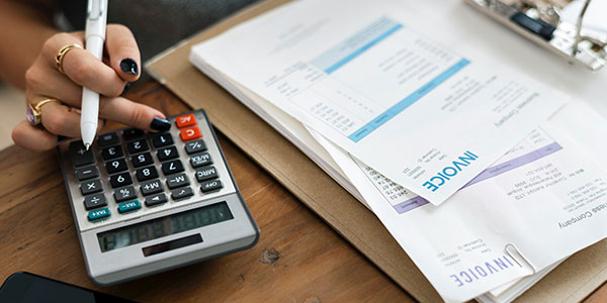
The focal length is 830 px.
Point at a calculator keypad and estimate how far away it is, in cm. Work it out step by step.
Location: (144, 169)
Opposite edges: (77, 183), (221, 159)
Span in pixels = sqrt((221 - 77)**2 + (183 - 159)**2) = 146 px
Actual span ~ 9.6 cm
Depth = focal length * actual span / span in pixels = 830 * 9.6 / 146 = 54.6 cm
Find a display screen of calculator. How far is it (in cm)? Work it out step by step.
Location: (164, 226)
Opposite edges: (99, 242), (229, 209)
Span in pixels = sqrt((229 - 99)**2 + (242 - 209)**2) = 134 px
Actual span ~ 8.3 cm
Depth = focal length * actual span / span in pixels = 830 * 8.3 / 134 = 51.4 cm
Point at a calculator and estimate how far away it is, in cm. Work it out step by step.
Location: (155, 199)
Opposite edges: (70, 199), (246, 205)
Span in pixels = sqrt((246 - 70)**2 + (205 - 199)**2) = 176 px
Actual span ~ 11.2 cm
Depth = focal length * actual span / span in pixels = 830 * 11.2 / 176 = 52.8 cm
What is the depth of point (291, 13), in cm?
68.5
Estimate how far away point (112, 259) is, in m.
0.498
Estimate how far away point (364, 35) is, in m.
0.658
